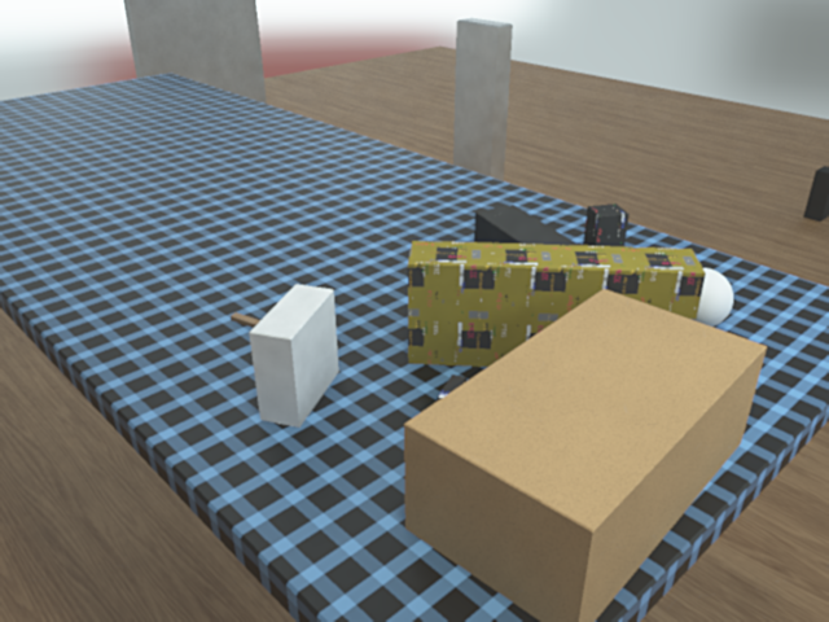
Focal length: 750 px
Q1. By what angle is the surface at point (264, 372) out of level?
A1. 90°

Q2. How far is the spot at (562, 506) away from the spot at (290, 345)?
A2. 24 cm

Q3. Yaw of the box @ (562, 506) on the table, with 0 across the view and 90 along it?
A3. 48°

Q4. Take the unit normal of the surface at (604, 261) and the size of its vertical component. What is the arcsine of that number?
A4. 90°

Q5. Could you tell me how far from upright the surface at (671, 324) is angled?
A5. 90°

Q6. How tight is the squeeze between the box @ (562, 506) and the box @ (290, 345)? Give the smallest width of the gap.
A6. 13 cm

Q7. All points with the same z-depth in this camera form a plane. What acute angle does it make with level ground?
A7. 60°

